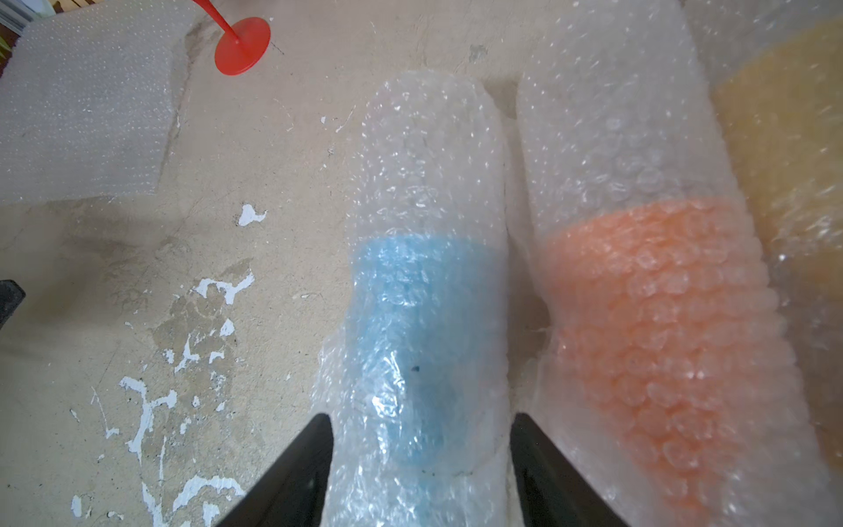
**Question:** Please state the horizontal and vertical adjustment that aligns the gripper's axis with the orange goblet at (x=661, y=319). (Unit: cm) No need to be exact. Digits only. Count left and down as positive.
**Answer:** [-9, -2]

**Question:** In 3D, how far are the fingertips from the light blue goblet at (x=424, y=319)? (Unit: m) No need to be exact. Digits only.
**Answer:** 0.04

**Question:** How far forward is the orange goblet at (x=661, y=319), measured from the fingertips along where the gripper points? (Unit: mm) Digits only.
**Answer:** 27

